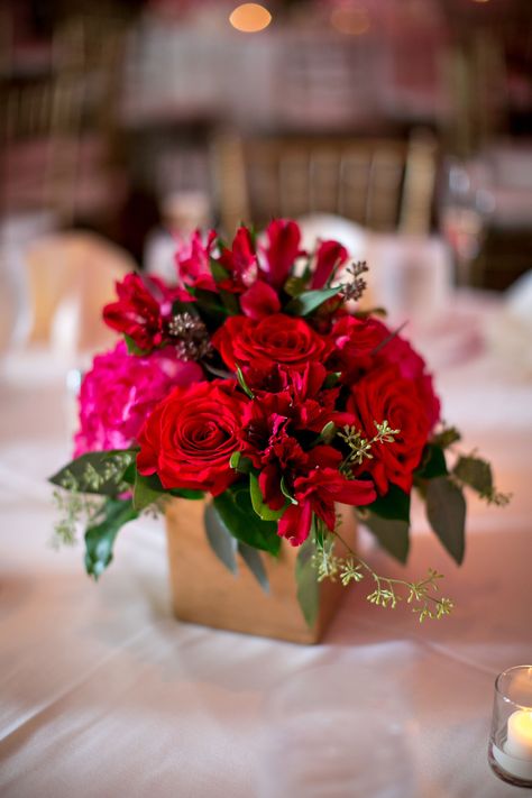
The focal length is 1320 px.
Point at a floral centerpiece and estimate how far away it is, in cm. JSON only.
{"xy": [267, 415], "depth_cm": 94.3}
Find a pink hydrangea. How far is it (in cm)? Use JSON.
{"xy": [126, 395], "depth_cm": 100.9}
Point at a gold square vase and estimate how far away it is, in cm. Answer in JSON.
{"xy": [240, 588], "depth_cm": 106.4}
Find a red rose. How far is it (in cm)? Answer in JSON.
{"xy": [399, 416], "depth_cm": 98.5}
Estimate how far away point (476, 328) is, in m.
1.770
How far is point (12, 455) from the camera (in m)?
1.423
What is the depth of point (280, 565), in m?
1.034
